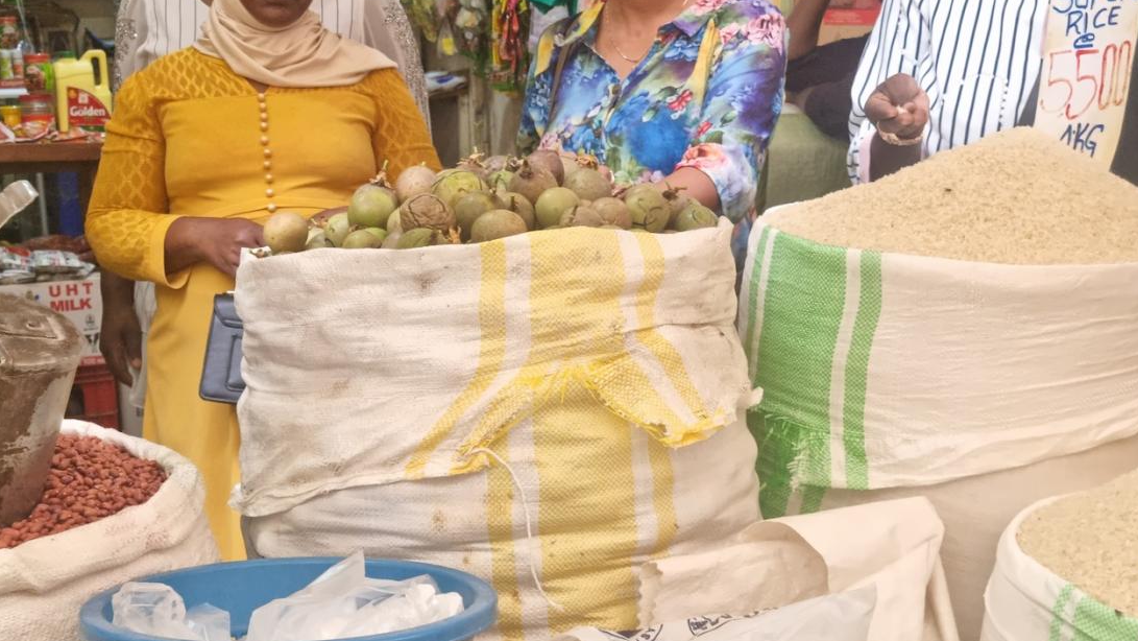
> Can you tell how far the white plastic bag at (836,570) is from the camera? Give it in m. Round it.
Roughly 1.8 meters.
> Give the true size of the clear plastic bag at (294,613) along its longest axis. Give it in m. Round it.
Roughly 0.3 meters.
